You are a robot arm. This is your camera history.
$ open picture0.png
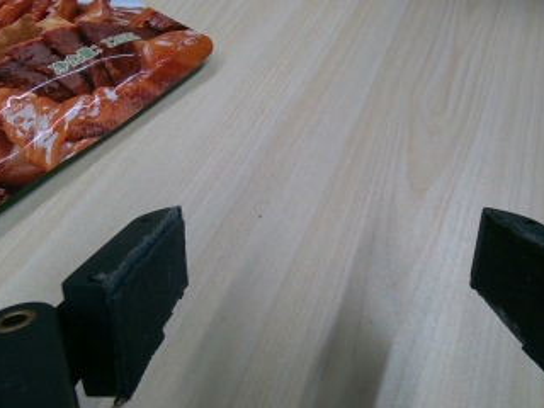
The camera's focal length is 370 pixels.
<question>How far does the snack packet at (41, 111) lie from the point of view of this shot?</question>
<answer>0.146 metres.</answer>
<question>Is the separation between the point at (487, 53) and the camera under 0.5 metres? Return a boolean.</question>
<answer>True</answer>
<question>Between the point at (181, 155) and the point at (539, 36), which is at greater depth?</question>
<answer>The point at (539, 36).</answer>
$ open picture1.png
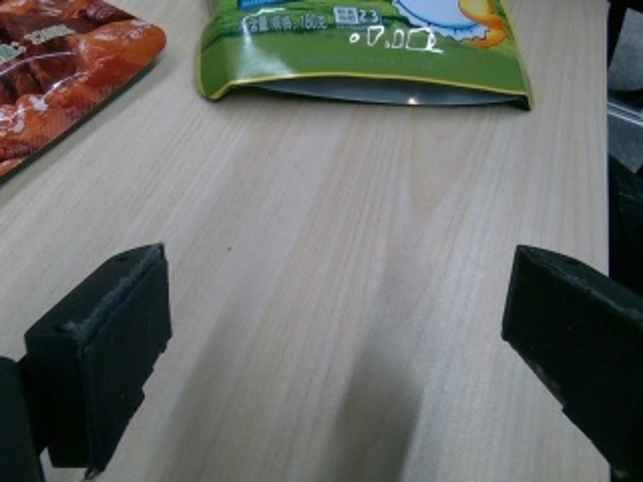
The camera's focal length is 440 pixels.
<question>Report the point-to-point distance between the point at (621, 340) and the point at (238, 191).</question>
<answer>0.111 metres.</answer>
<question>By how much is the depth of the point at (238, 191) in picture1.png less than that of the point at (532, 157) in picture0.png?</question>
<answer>0.024 metres.</answer>
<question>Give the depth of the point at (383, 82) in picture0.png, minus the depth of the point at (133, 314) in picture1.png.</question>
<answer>0.113 metres.</answer>
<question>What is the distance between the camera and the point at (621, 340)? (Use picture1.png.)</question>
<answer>0.068 metres.</answer>
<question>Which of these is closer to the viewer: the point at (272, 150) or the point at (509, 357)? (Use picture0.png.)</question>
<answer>The point at (509, 357).</answer>
